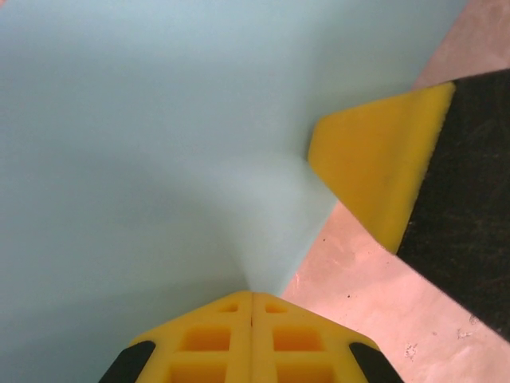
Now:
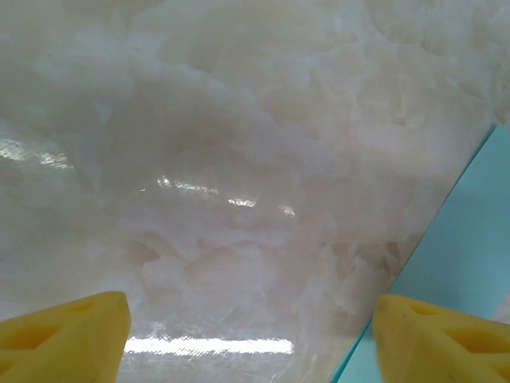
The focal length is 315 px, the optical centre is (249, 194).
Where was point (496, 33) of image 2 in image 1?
out of view
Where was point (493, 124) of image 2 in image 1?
out of view
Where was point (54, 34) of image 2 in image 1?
out of view
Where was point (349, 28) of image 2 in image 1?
out of view
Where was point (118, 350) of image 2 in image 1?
on the gripper
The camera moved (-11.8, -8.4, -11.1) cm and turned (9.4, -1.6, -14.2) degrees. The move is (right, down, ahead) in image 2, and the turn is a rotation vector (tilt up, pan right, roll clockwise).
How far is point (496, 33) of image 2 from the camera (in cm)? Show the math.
Match in image 1: out of view, so can't triangulate
Depth by eye: about 18.5 cm
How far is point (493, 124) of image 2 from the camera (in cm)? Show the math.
Match in image 1: out of view, so can't triangulate
Depth by eye: about 19.5 cm
